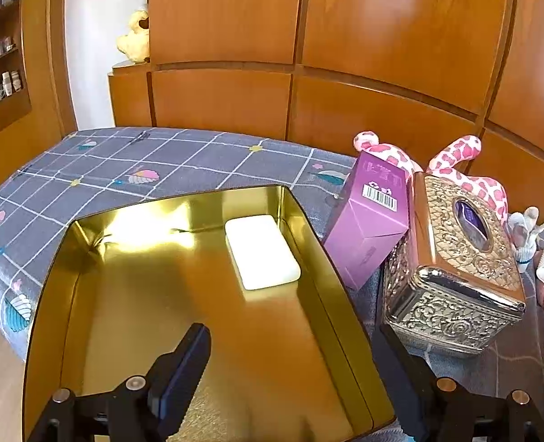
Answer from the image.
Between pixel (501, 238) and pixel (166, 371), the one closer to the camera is pixel (166, 371).
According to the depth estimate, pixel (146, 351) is 21.0 cm from the camera.
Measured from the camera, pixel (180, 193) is 40.7 cm away.
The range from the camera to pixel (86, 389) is 17.2 cm.
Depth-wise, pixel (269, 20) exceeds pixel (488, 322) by 28.4 cm.
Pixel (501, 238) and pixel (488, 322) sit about 8.6 cm from each other.
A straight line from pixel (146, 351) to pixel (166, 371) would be 17.2 cm long.
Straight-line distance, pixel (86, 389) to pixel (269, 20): 63.1 cm.
